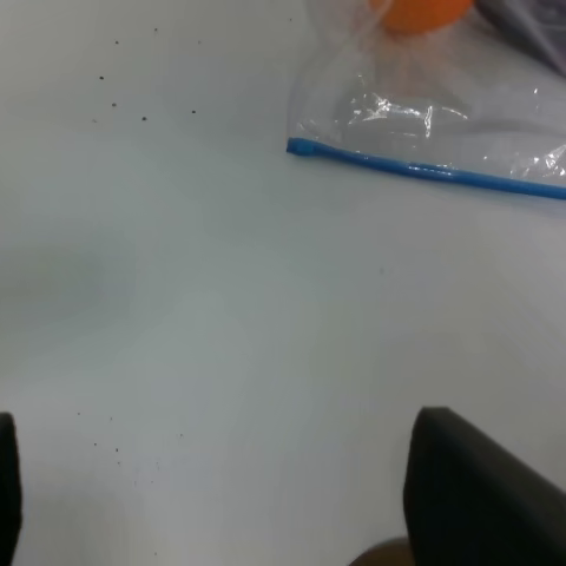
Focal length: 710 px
How big is the sideways gap from the hand to the blue strip at [300, 146], and which way? (Unit: inches)

2.6 in to the right

From the camera, how far is the bag at [460, 103]? (Unit: inches)

19.2 in

Left or right of the claw is the bag at [460, 103]?

right

